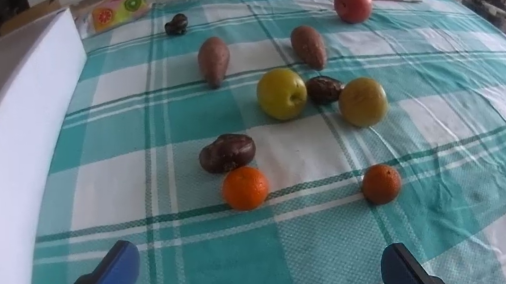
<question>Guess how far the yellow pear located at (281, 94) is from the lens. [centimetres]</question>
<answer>Roughly 26 centimetres.</answer>
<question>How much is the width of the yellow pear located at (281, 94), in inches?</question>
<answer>The yellow pear located at (281, 94): about 2 inches.</answer>
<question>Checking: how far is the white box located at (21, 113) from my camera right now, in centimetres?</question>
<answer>It's 22 centimetres away.</answer>
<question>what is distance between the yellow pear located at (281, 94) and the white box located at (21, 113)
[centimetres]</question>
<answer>Somewhere around 26 centimetres.</answer>
